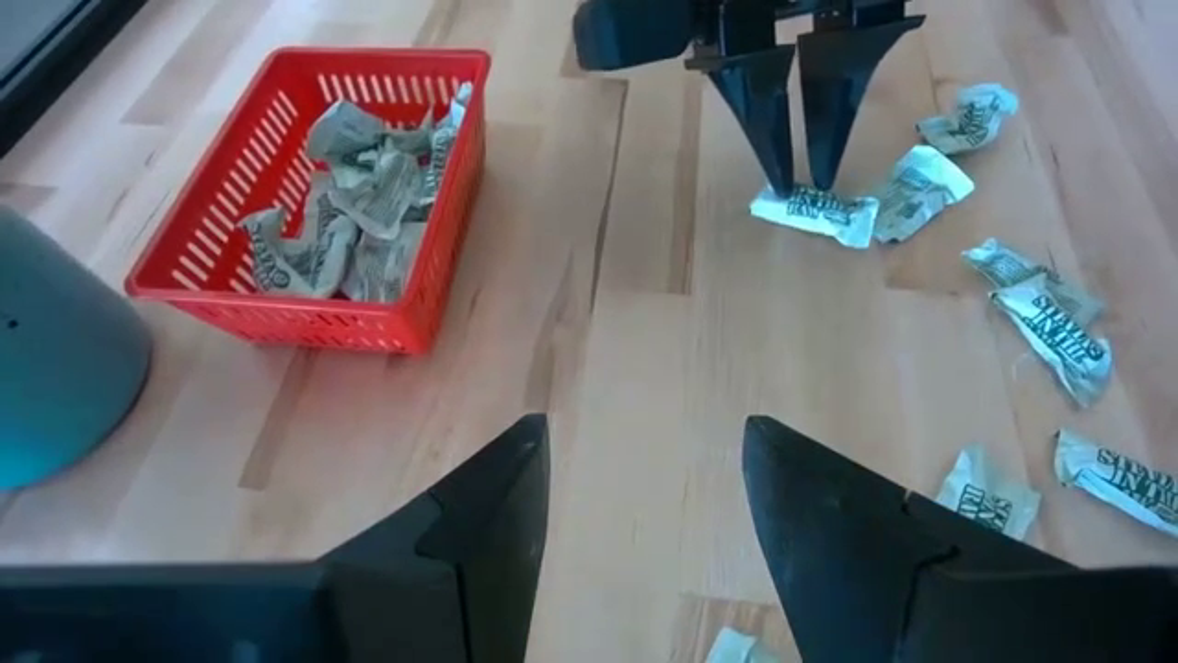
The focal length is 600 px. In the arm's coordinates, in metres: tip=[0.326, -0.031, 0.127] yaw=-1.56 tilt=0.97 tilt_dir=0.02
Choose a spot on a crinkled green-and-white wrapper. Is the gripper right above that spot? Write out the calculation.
Crinkled green-and-white wrapper: pixel (1138, 488)
Where the gripper would land: (627, 595)
Offset right in the image ≈ 0.180 m
Offset up in the image ≈ 0.031 m
Image right, in the arm's axes = (cos(yaw), sin(yaw)) = (cos(-1.56), sin(-1.56)) = (0.011, -1.000)
Image up, in the arm's axes = (-sin(yaw), cos(yaw)) = (1.000, 0.011)
Move = offset right × image right + offset up × image up = 0.180 × (0.011, -1.000) + 0.031 × (1.000, 0.011) = (0.033, -0.180) m
Goal = tip + move = (0.326, -0.031) + (0.033, -0.180) = (0.359, -0.211) m
Length of the move = √(0.033² + (-0.180)²) = 0.183 m
Lined up (within 0.02 m)? 0.183 ≥ 0.02, so no
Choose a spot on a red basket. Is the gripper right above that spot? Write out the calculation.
Red basket: pixel (194, 267)
Where the gripper would land: (627, 595)
Offset right in the image ≈ -0.178 m
Offset up in the image ≈ 0.118 m
Image right, in the arm's axes = (cos(yaw), sin(yaw)) = (cos(-1.56), sin(-1.56)) = (0.011, -1.000)
Image up, in the arm's axes = (-sin(yaw), cos(yaw)) = (1.000, 0.011)
Move = offset right × image right + offset up × image up = -0.178 × (0.011, -1.000) + 0.118 × (1.000, 0.011) = (0.116, 0.179) m
Goal = tip + move = (0.326, -0.031) + (0.116, 0.179) = (0.442, 0.148) m
Length of the move = √(0.116² + 0.179²) = 0.213 m
Lined up (within 0.02 m)? 0.213 ≥ 0.02, so no
